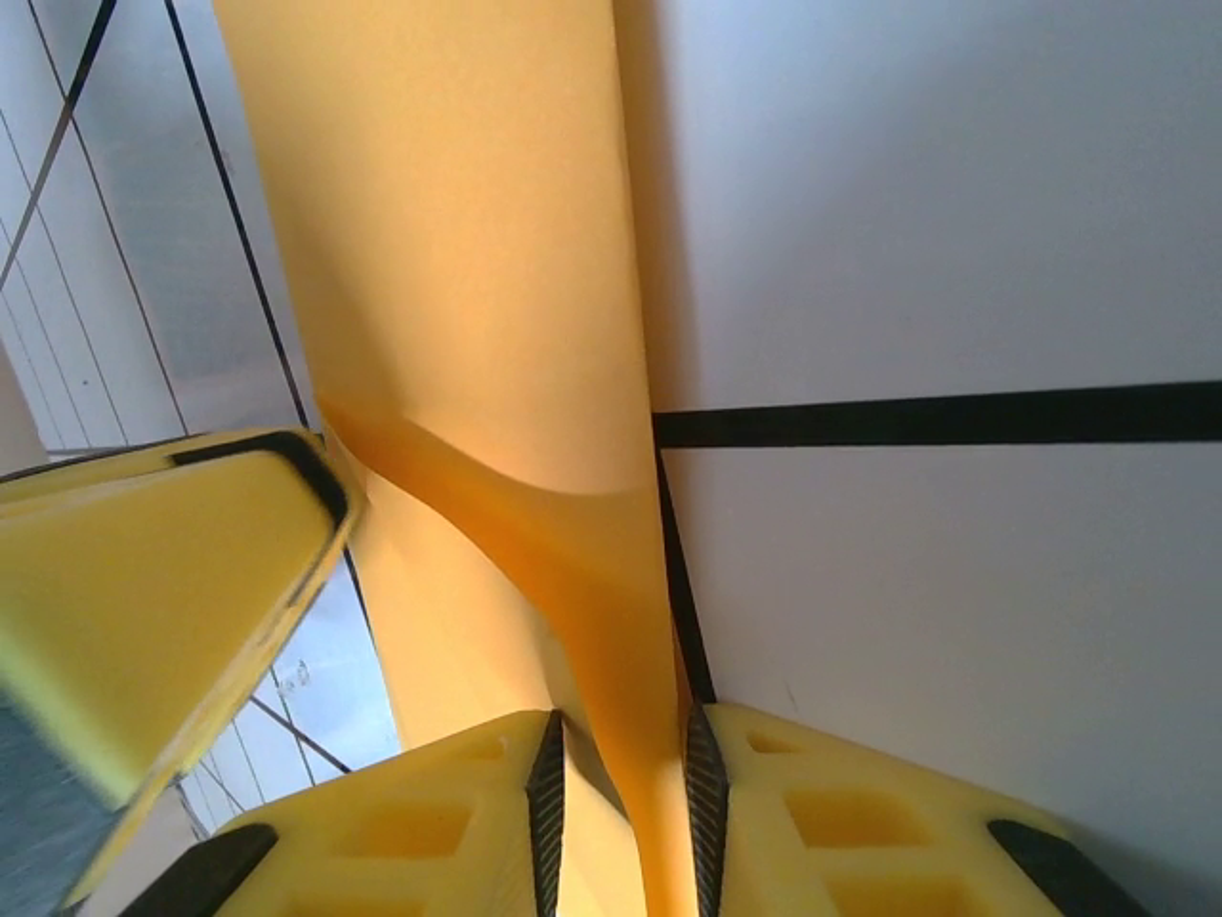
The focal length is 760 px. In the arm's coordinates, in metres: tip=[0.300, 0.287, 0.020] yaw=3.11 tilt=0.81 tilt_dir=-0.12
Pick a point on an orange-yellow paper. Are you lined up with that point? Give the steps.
Orange-yellow paper: at (440, 138)
Going straight down, the gripper lands at: (645, 732)
Gap right in the image ≈ -0.032 m
Gap up in the image ≈ 0.069 m
Image right, in the arm's axes = (cos(yaw), sin(yaw)) = (cos(3.11), sin(3.11)) = (-1.000, 0.032)
Image up, in the arm's axes = (-sin(yaw), cos(yaw)) = (-0.032, -1.000)
Move = gap right × image right + gap up × image up = -0.032 × (-1.000, 0.032) + 0.069 × (-0.032, -1.000) = (0.030, -0.070) m
Goal = tip + move = (0.300, 0.287) + (0.030, -0.070) = (0.330, 0.217) m
Distance to move = √(0.030² + (-0.070)²) = 0.076 m
Lined up (within 0.02 m)? 0.076 ≥ 0.02, so no
